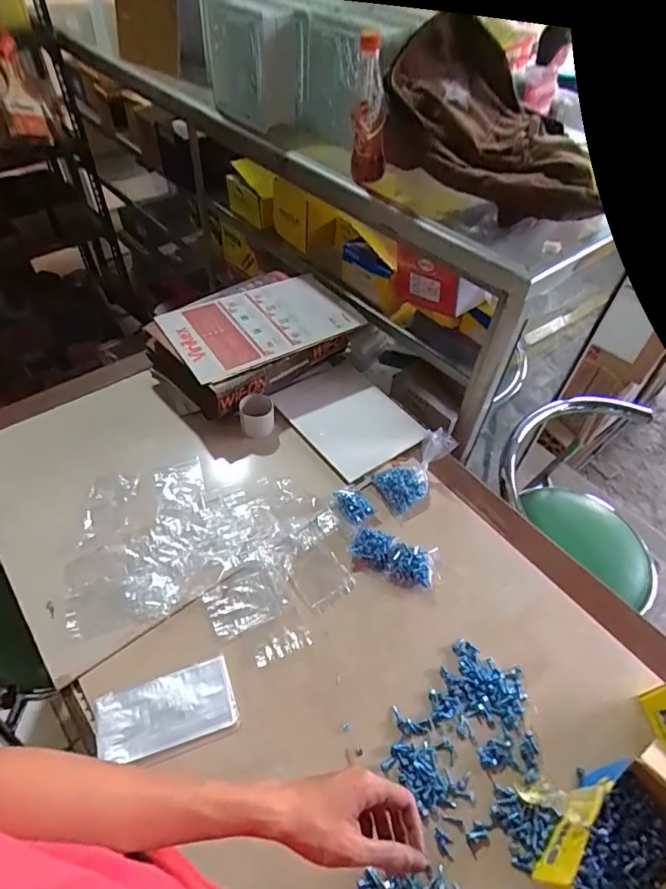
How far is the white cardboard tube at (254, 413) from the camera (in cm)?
88.4
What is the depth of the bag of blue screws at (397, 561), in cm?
73.6
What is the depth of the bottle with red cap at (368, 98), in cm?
77.7
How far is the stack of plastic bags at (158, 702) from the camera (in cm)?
59.9
